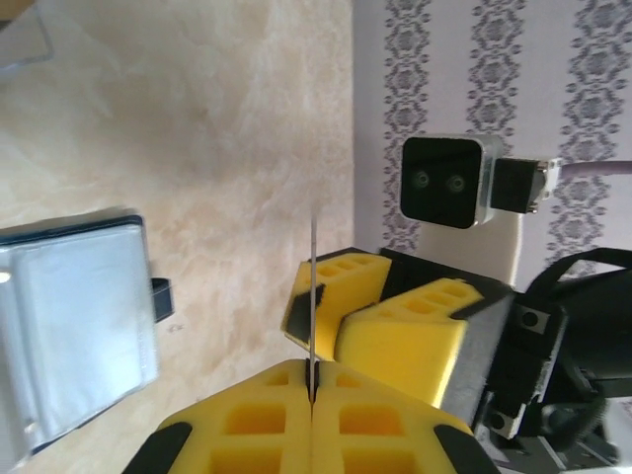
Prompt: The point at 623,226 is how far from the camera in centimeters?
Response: roughly 55.5 cm

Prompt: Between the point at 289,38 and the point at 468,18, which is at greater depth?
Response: the point at 468,18

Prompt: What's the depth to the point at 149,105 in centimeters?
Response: roughly 23.3 cm

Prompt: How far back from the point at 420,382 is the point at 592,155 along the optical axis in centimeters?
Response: roughly 44.0 cm

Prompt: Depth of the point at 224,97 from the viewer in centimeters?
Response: roughly 30.2 cm

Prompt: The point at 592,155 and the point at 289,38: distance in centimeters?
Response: roughly 46.8 cm

